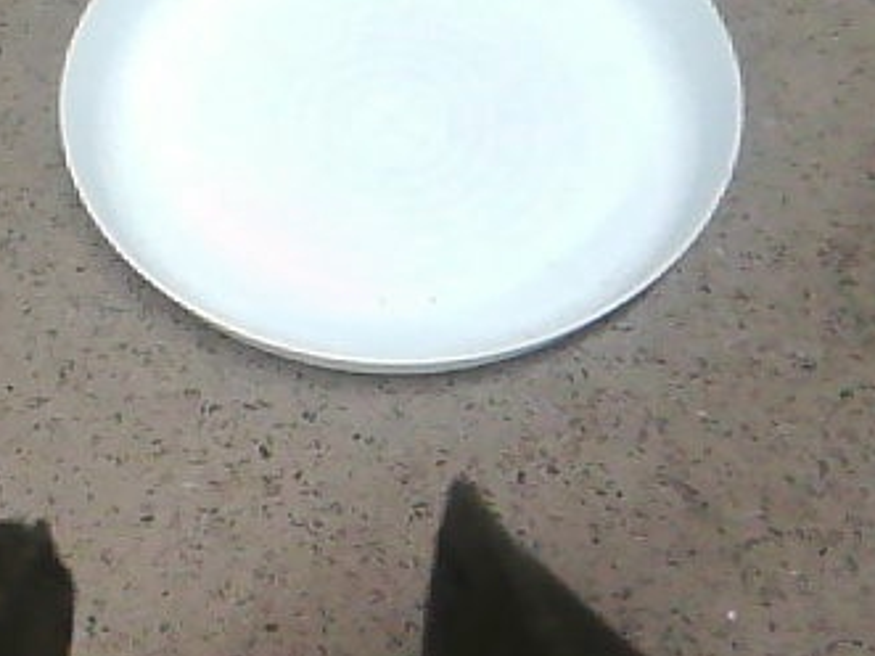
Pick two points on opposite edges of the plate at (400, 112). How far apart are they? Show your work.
True size ≈ 18.2 cm
Edge pixels: (62, 112), (741, 112)
Apparent size = 741 - 62 = 679 px
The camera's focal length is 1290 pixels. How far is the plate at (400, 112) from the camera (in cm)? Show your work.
Distance from the camera = focal length * true size / apparent size = 1290 * 18.2 / 679 = 34.6 cm
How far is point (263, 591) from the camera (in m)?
0.299
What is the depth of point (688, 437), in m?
0.312
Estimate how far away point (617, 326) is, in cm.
33.0
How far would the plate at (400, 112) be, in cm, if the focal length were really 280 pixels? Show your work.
Distance from the camera = focal length * true size / apparent size = 280 * 18.2 / 679 = 7.5 cm
